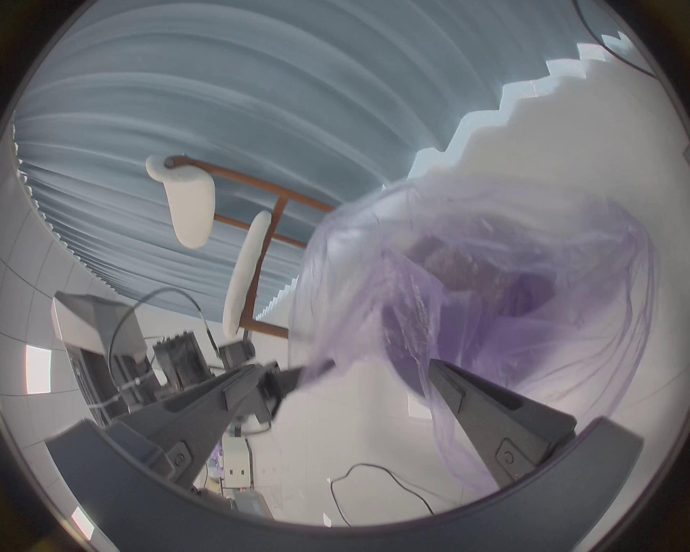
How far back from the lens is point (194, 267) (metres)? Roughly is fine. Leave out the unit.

1.19

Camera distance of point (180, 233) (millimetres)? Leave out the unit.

580

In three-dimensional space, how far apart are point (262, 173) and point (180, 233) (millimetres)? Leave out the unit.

406

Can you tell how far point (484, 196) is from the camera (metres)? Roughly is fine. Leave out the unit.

0.38

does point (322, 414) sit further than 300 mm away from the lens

yes

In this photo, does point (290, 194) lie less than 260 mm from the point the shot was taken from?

no

